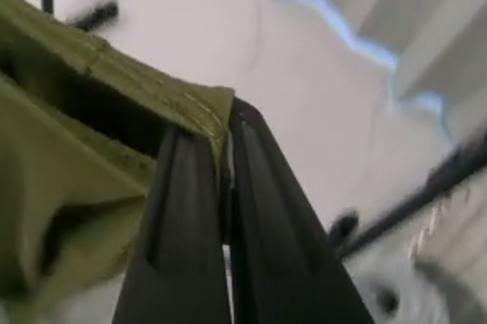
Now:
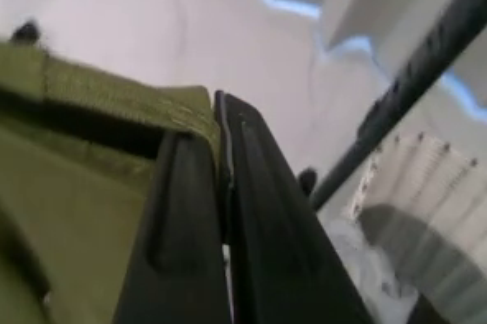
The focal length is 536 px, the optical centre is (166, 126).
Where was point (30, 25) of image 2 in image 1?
[112, 3]
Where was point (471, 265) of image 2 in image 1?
out of view
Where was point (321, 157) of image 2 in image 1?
[367, 204]
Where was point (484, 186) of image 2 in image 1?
out of view
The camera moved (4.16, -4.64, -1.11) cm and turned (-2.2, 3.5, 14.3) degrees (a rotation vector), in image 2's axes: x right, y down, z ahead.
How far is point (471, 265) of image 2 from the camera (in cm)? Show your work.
Same point in image 1: out of view, so can't triangulate
Estimated depth ≈ 73.7 cm
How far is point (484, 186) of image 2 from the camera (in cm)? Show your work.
Same point in image 1: out of view, so can't triangulate
Estimated depth ≈ 66.9 cm
